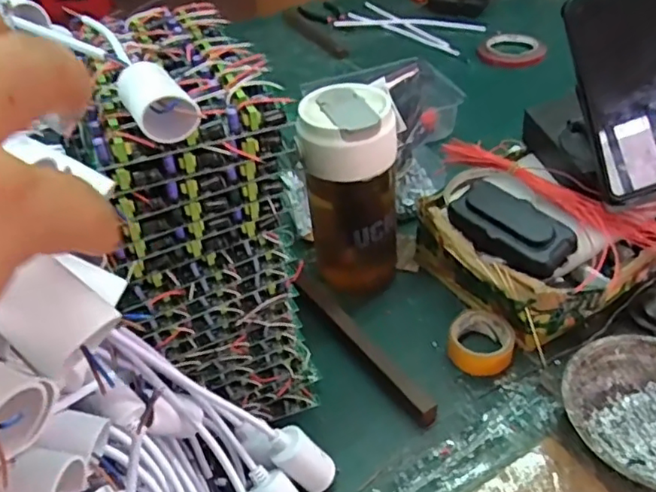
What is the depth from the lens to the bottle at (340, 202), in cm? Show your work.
Edges: (348, 83), (346, 293)
Actual span across the line of sight: about 19.0 cm
Span in pixels = sqrt((348 - 346)^2 + (293 - 83)^2) = 210 px
Focal length: about 580 px
Distance from the camera = focal length * actual span / span in pixels = 580 * 19.0 / 210 = 52.5 cm
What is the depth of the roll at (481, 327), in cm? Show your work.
Edges: (447, 343), (515, 343)
Actual span across the line of sight: about 5.7 cm
Span in pixels = 515 - 447 = 68 px
Distance from the camera = focal length * actual span / span in pixels = 580 * 5.7 / 68 = 48.6 cm
